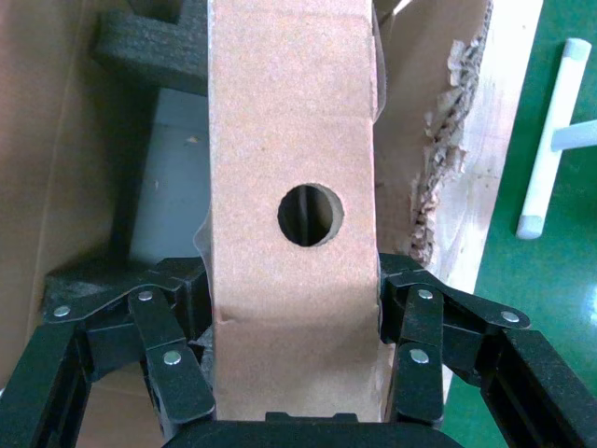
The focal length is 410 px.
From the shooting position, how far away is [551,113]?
125.9cm

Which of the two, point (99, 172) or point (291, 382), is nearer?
point (291, 382)

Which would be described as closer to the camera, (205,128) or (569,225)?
(205,128)

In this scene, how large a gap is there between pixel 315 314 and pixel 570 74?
1436mm

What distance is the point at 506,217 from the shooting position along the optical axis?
1.324 m

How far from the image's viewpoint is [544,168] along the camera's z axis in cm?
128.8

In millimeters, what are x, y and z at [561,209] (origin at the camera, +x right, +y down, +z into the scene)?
(819, -45, 1333)

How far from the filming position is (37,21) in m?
0.291

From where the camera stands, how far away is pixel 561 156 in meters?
1.312

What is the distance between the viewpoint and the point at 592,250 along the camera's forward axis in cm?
135.7

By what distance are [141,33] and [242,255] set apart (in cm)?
33.1

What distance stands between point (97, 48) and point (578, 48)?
1358mm

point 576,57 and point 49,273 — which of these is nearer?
point 49,273

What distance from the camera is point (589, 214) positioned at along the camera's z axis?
134.2cm

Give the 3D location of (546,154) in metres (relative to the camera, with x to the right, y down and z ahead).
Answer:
(0.744, -0.210, 1.283)

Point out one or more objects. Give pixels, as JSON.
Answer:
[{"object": "box", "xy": [289, 140]}]

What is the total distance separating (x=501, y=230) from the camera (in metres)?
1.329

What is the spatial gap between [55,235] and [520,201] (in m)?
1.325
